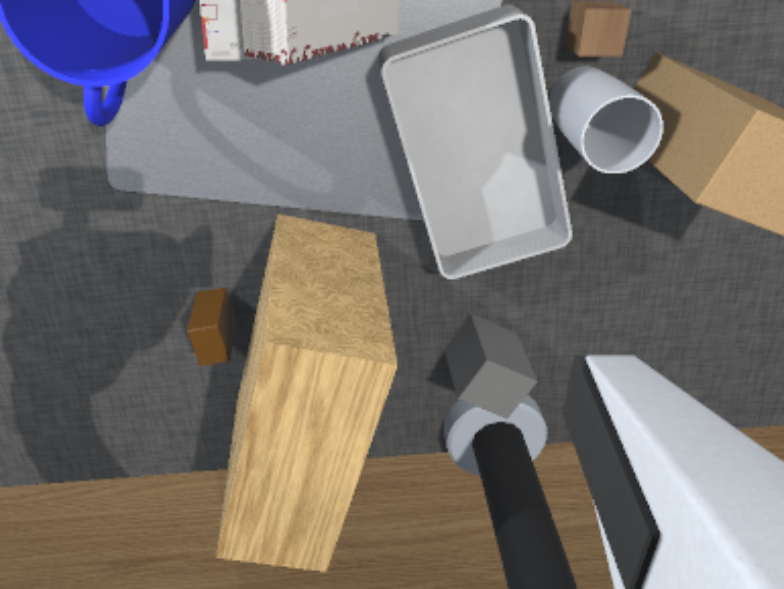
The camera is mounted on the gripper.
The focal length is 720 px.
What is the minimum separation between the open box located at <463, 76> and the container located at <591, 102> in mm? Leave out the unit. 5
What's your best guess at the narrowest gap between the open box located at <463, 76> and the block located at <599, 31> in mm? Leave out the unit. 26
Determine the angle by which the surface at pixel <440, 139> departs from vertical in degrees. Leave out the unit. 90
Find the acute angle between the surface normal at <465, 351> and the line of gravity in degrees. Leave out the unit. 90
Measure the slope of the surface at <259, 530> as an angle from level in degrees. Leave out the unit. 0
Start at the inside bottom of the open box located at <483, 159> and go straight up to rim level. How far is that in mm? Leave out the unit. 32
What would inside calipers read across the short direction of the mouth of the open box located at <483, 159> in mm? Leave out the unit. 95
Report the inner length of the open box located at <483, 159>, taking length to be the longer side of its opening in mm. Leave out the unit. 168
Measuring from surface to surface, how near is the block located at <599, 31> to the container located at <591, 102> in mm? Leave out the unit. 12
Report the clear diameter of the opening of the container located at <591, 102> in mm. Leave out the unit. 47
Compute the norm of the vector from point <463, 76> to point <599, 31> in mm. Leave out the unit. 91
